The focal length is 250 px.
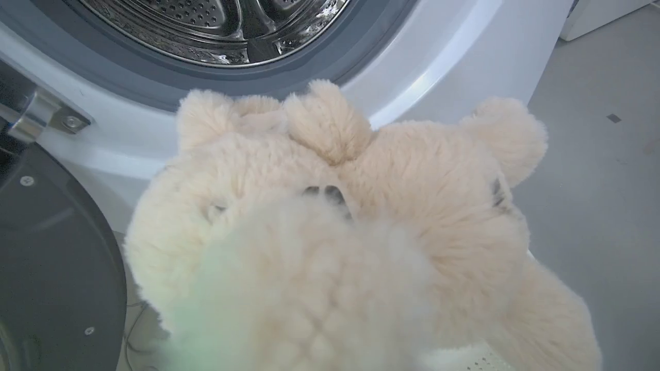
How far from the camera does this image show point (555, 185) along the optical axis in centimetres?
44.4

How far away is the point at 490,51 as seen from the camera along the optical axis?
0.270 m

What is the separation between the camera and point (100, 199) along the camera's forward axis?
283 mm

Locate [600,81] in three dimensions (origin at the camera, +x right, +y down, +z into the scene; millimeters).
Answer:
(596, -215, 510)

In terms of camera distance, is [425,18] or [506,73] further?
[506,73]

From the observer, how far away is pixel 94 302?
0.232 m

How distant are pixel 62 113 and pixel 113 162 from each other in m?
0.067

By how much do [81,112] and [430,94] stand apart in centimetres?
35.3

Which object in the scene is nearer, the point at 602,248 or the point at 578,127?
the point at 602,248

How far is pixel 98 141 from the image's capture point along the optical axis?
0.237m

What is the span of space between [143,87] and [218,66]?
0.084 meters

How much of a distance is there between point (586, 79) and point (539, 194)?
321 mm

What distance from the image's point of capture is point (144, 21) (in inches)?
9.81

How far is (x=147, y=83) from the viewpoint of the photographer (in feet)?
0.727

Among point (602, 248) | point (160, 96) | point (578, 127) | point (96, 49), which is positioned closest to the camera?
point (96, 49)

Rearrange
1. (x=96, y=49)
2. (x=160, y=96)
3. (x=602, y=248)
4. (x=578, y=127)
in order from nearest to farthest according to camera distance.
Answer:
(x=96, y=49)
(x=160, y=96)
(x=602, y=248)
(x=578, y=127)

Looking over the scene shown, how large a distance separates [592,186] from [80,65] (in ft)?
2.347

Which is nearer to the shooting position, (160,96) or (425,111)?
(160,96)

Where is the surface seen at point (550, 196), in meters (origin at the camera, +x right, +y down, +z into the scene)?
(0.403, 0.030, 0.438)

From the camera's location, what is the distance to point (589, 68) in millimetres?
531

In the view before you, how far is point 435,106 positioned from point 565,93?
44.9 cm

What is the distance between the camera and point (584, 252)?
381 millimetres

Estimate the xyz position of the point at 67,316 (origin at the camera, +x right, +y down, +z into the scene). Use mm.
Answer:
(-235, 124, 215)
